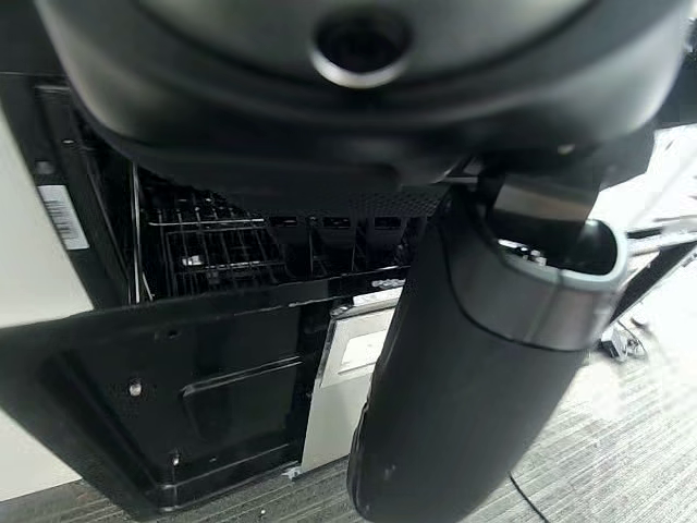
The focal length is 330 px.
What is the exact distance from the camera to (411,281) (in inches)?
3.05

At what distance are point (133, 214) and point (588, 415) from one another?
3.502 ft

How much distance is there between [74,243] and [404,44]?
0.38m

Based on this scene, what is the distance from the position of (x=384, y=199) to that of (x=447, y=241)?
2.3cm

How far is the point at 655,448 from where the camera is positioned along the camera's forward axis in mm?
834

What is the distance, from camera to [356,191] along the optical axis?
0.232 feet

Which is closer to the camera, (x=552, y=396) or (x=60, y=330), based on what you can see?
(x=552, y=396)

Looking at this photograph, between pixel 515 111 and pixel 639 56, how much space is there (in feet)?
0.06

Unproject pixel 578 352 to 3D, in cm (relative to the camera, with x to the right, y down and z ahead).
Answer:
(4.0, 1.5, 6.2)

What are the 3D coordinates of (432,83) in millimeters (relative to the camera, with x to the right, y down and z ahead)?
(9, -26, 45)

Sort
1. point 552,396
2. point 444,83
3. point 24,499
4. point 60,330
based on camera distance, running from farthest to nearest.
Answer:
point 24,499 → point 60,330 → point 552,396 → point 444,83

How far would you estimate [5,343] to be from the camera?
0.435 ft

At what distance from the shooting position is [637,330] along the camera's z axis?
3.616 feet

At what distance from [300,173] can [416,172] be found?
0.84 inches

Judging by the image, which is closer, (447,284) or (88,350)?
(447,284)

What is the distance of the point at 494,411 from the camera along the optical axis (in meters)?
0.07

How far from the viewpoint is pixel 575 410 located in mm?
868

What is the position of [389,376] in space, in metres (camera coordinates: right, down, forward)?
(0.006, 0.026, 0.083)

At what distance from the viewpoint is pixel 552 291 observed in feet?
0.18

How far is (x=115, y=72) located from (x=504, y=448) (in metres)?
0.10

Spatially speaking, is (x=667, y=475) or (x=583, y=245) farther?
(x=667, y=475)

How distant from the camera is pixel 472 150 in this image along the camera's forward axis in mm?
54

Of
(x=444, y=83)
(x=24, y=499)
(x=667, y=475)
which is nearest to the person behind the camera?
(x=444, y=83)
